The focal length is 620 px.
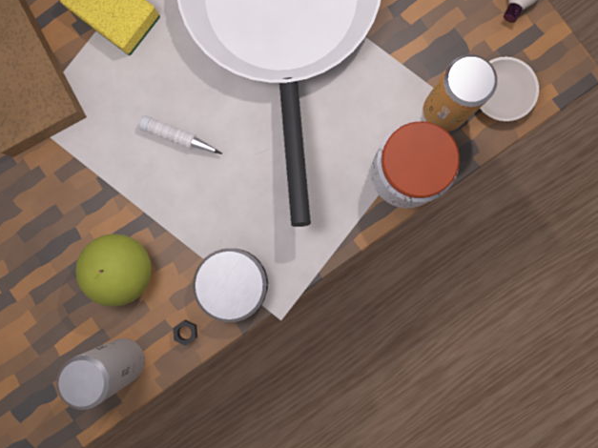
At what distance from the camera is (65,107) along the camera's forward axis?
729 mm

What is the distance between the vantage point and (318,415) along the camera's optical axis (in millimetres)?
1527

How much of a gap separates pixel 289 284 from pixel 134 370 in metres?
0.201

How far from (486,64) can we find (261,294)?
34.4 cm

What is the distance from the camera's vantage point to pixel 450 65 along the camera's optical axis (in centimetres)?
61.8

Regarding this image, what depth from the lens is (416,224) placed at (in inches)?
60.71

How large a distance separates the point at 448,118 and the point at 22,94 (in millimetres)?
494

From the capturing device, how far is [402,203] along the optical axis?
2.264 feet

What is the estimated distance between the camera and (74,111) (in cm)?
72.9

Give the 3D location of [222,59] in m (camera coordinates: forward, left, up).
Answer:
(0.724, 0.089, 0.192)

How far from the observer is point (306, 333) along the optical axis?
5.045ft

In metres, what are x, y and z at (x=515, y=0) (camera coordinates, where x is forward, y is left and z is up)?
(0.725, -0.254, 0.262)

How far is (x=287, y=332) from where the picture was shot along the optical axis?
1539 mm

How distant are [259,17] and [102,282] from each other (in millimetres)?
366

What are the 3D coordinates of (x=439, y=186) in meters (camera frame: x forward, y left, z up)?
(0.635, -0.144, 0.038)

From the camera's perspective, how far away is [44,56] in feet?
2.406
